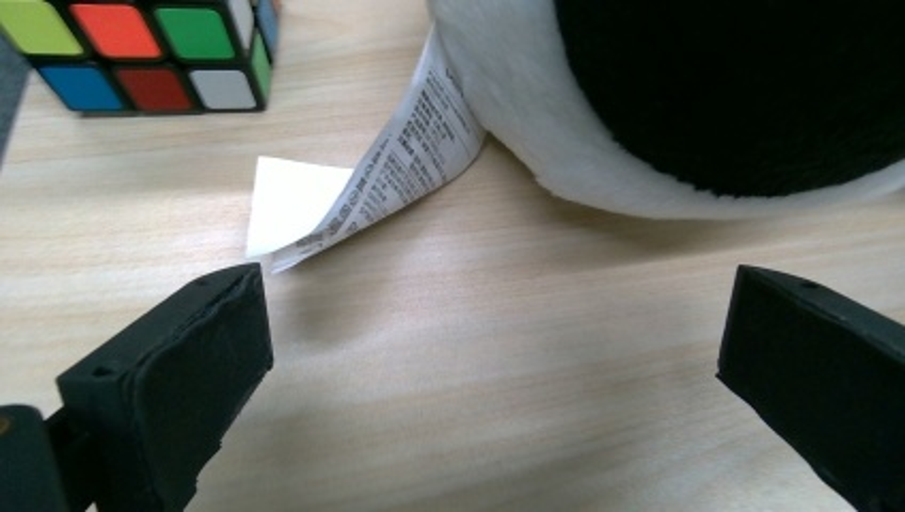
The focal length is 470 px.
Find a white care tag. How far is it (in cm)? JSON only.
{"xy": [425, 148], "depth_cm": 11.5}
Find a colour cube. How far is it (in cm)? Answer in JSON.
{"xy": [139, 56], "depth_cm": 12.2}
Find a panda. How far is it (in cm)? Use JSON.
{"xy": [692, 109], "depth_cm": 7.3}
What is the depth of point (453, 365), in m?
0.11
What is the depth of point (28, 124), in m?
0.14
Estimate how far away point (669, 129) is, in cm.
7.7
